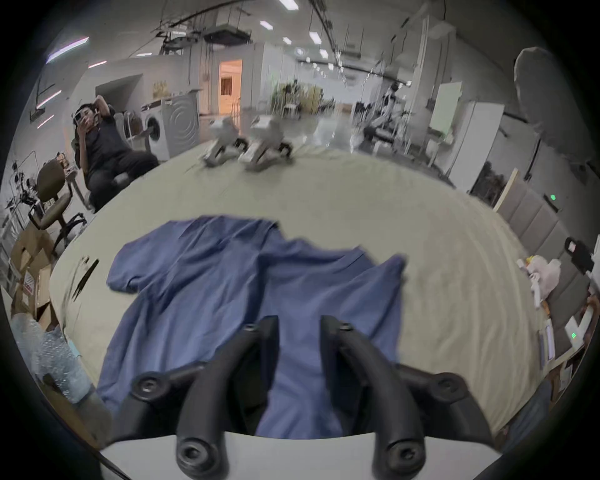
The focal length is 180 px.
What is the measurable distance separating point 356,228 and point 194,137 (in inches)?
99.65

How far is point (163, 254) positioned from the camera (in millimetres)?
257

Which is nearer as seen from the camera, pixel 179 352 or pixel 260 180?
pixel 179 352

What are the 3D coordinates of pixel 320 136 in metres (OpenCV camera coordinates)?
(0.406, -2.144, 3.223)

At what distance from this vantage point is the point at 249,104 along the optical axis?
495.5cm

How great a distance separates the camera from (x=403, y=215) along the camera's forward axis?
0.448 m

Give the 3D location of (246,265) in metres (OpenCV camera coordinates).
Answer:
(-0.080, 0.037, 0.253)

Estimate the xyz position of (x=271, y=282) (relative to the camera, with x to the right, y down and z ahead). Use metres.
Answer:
(-0.043, 0.063, 0.259)

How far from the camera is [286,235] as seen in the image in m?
0.343

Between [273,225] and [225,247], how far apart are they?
0.333 feet

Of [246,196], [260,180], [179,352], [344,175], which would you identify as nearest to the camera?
[179,352]

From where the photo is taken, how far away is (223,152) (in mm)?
617

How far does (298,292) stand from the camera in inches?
9.88

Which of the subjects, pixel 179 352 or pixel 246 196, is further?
pixel 246 196

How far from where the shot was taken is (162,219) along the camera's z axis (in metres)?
0.335

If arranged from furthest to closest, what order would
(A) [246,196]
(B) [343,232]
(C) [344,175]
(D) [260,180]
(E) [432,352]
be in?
(C) [344,175] > (D) [260,180] > (A) [246,196] > (B) [343,232] > (E) [432,352]

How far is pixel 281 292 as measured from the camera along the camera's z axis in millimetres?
250

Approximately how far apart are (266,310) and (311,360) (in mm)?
89

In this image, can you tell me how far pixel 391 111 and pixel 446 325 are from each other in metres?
4.062

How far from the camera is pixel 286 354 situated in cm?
18.5

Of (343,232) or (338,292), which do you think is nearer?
(338,292)

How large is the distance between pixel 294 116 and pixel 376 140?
8.794 ft

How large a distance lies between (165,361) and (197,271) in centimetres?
14.5
